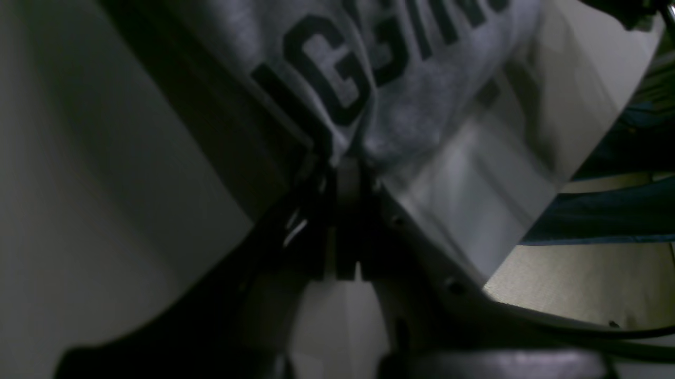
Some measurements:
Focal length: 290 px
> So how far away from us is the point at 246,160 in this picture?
115 mm
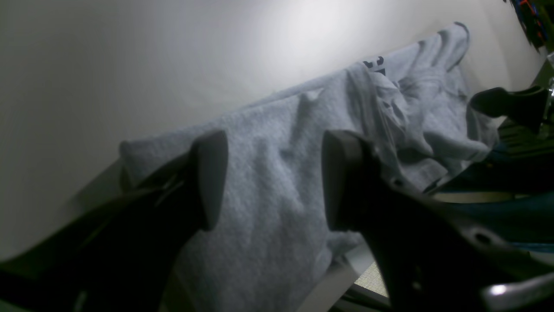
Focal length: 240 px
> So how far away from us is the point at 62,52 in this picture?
151 mm
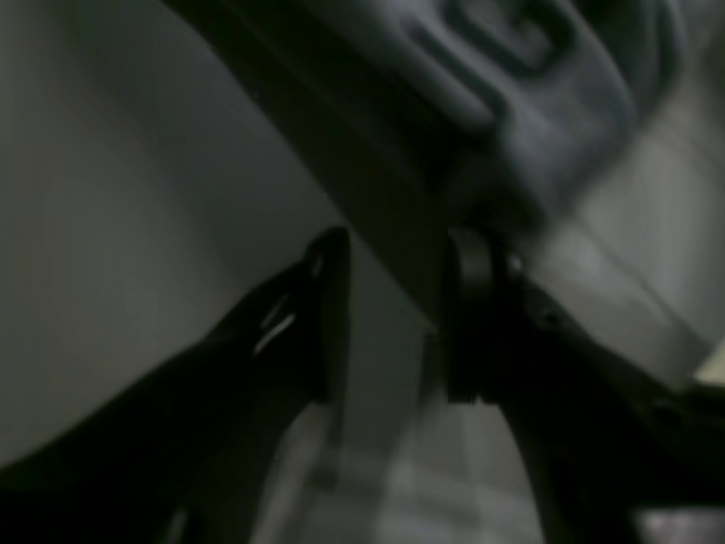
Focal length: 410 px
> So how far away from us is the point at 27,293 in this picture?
121 mm
